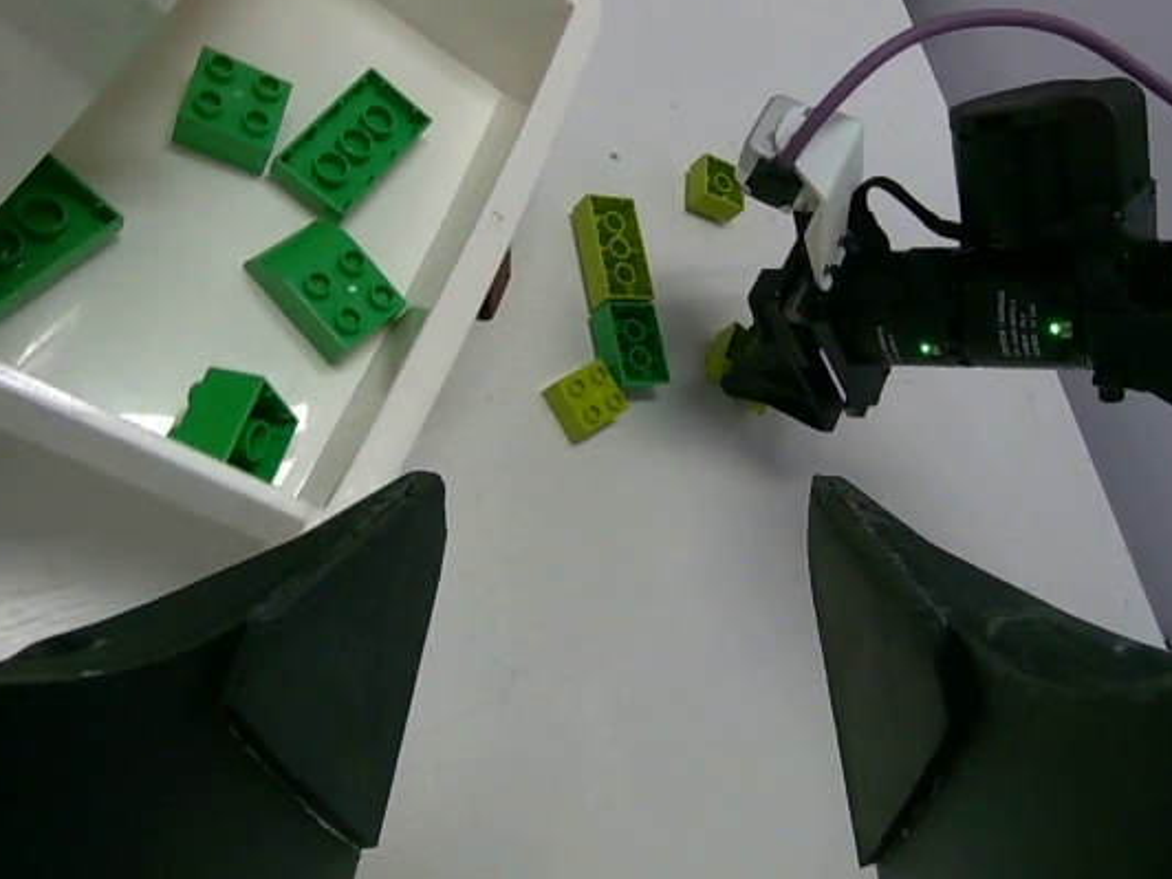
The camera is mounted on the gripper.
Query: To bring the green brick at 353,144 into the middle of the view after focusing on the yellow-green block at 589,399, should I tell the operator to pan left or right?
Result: Left.
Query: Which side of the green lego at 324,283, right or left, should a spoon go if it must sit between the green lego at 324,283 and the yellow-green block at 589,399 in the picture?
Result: Right.
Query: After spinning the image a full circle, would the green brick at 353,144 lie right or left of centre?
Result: Left.
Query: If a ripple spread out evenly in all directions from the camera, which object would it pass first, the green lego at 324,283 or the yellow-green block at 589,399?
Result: The green lego.
